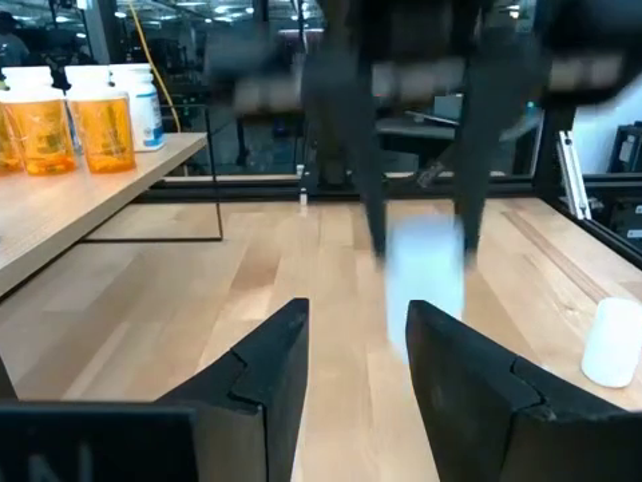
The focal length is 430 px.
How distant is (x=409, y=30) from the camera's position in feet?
0.588

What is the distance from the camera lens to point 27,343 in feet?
1.269

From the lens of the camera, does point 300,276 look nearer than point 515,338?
No

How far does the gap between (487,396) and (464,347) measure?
13 millimetres

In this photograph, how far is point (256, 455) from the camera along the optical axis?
0.056 meters

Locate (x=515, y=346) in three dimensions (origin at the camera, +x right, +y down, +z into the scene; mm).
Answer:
(167, 90, 370)

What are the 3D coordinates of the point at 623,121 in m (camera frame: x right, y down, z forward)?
(1.776, -0.702, 2.522)

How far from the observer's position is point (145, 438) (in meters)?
0.035

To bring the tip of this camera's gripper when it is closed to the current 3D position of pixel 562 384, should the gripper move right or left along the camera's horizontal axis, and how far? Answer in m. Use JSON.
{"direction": "right", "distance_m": 0.026}

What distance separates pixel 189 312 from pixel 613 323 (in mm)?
364

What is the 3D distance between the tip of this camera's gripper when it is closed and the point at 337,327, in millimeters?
299

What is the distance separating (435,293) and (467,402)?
99mm

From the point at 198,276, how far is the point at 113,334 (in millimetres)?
123

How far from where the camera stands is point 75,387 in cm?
33.5

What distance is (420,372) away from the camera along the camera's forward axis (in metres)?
0.092

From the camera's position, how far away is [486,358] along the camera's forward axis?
7.2 centimetres

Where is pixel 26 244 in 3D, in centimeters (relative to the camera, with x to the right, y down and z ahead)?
(-15.8, 0.2, 22.9)

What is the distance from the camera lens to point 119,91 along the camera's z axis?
361 mm

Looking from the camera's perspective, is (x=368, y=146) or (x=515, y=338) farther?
(x=515, y=338)

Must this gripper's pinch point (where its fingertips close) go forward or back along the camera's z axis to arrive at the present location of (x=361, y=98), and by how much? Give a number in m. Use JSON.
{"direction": "forward", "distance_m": 0.069}

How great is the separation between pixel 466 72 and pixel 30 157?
1.145 feet

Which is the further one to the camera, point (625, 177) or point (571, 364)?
point (625, 177)

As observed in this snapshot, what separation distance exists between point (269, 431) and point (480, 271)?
47.2 cm

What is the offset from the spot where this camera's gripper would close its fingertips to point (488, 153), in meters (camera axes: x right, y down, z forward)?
(0.057, -0.055, 0.063)

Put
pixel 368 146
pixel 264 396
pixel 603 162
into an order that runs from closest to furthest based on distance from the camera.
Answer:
pixel 264 396, pixel 368 146, pixel 603 162

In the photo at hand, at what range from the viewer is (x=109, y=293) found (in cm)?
46.9

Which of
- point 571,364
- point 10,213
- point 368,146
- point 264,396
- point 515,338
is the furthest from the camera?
point 515,338
